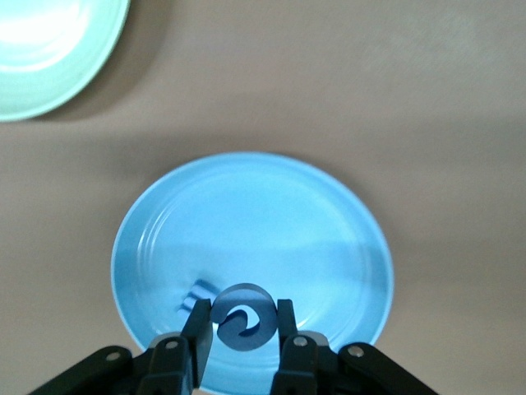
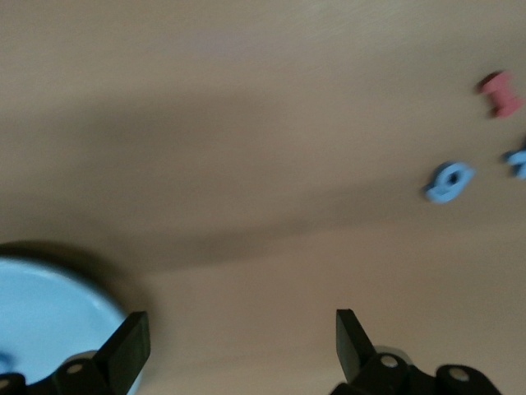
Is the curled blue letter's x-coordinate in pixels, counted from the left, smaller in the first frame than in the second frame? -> yes
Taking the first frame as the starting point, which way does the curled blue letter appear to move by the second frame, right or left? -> right
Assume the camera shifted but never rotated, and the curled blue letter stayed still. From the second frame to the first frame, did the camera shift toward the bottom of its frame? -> no
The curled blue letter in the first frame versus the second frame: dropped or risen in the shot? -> dropped
